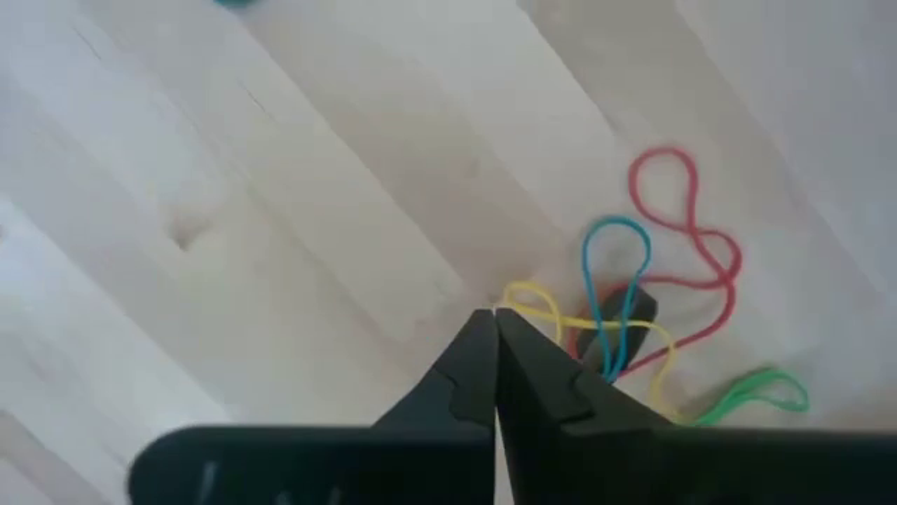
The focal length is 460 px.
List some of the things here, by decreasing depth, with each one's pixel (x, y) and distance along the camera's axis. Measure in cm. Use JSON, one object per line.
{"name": "green rubber band", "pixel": [744, 390], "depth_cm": 22.0}
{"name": "black plastic object", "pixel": [590, 352], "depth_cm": 20.9}

